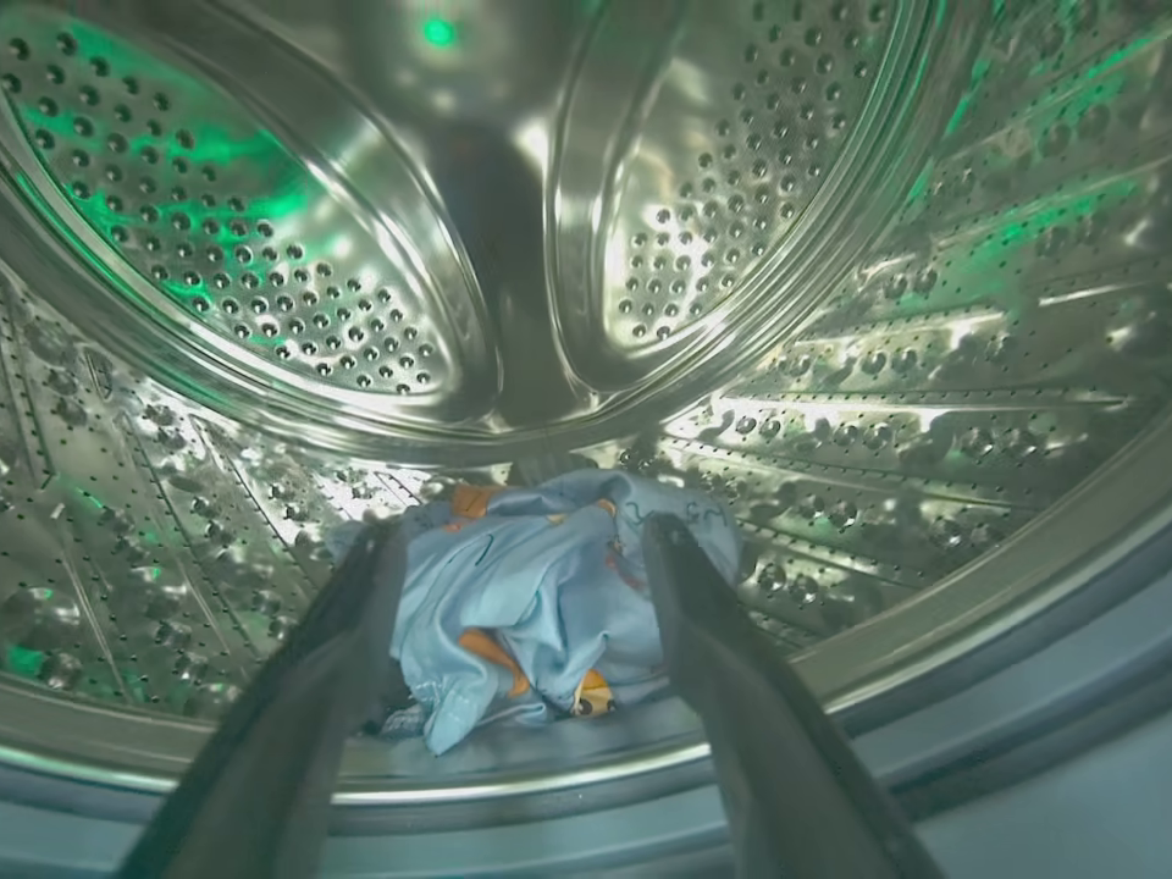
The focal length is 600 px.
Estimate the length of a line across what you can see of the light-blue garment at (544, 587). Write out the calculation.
True span ≈ 9.0 cm
Opposite edges: (519, 488), (578, 716)
Span in the image = √((578 - 519)² + (716 - 488)²) = 236 px
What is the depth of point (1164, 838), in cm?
10.1
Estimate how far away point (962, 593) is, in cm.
15.8
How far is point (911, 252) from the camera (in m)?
0.303
